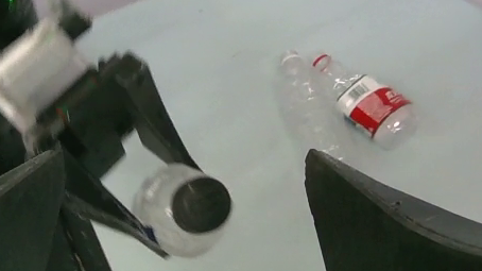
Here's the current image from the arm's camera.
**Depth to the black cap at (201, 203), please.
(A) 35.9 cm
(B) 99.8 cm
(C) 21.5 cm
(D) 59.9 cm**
(C) 21.5 cm

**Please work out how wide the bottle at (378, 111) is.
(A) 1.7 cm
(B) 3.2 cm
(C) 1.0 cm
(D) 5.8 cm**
(D) 5.8 cm

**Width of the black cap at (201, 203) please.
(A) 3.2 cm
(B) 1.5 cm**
(A) 3.2 cm

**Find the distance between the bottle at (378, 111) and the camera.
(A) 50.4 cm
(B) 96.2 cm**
(A) 50.4 cm

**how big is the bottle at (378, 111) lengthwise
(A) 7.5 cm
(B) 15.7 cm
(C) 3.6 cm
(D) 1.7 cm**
(B) 15.7 cm

